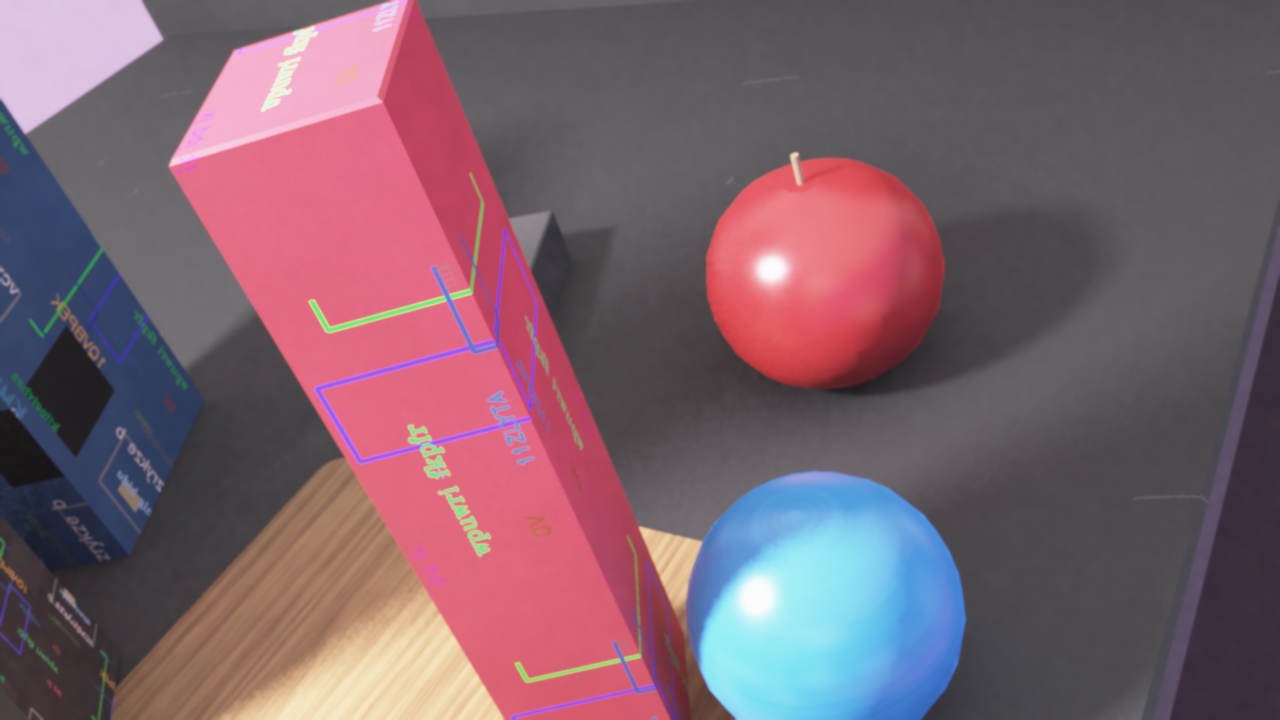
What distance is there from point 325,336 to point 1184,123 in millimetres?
377

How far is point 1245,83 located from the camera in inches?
18.74

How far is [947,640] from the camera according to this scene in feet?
0.884

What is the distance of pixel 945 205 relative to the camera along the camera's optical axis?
47.1 cm

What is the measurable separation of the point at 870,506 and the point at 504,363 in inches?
3.89

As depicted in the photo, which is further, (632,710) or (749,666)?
(632,710)

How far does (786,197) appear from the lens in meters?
0.373

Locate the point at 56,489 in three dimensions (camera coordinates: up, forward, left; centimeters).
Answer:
(-4.6, 42.7, 20.8)

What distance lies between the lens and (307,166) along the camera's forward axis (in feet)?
0.646

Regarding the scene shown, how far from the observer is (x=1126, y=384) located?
0.369 meters

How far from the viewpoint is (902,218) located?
368 mm

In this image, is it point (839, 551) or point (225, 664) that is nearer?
point (839, 551)

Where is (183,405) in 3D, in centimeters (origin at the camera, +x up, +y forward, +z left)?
(-1.9, 50.2, 19.1)

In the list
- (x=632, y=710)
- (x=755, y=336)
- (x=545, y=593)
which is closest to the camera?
(x=545, y=593)

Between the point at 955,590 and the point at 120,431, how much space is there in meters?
0.328

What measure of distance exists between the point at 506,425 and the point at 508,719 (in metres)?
0.093

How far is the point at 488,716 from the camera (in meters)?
0.339

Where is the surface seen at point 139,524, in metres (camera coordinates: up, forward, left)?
(-0.063, 0.457, 0.191)

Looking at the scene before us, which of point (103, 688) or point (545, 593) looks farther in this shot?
point (103, 688)

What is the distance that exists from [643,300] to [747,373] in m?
0.072

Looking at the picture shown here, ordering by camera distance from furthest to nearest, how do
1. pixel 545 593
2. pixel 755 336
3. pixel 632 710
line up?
pixel 755 336
pixel 632 710
pixel 545 593

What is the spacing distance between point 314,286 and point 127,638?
0.259 meters

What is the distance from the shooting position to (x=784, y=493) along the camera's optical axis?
28.0cm
